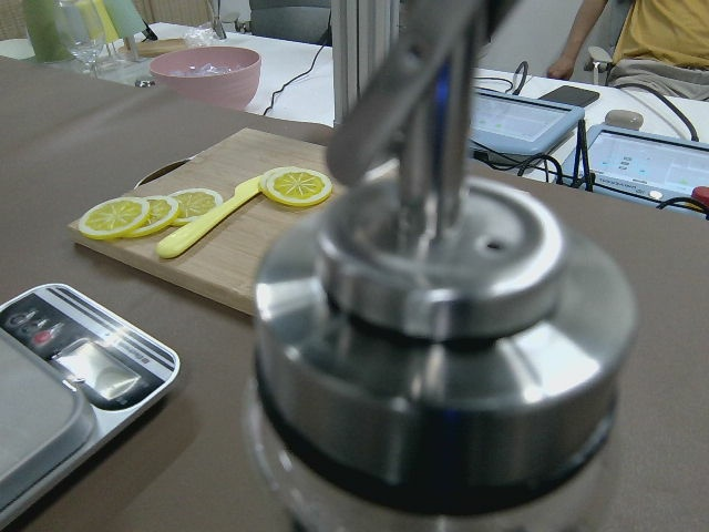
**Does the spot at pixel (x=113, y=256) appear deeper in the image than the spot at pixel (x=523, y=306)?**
yes

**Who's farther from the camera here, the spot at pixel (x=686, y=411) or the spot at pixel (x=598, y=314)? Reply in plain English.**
The spot at pixel (x=686, y=411) is further.

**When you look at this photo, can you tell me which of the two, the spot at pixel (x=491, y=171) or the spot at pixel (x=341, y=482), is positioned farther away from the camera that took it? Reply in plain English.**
The spot at pixel (x=491, y=171) is further away.

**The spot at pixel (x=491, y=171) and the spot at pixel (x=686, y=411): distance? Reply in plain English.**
They're about 308mm apart.

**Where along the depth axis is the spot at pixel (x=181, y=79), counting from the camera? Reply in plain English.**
Maybe 831mm.

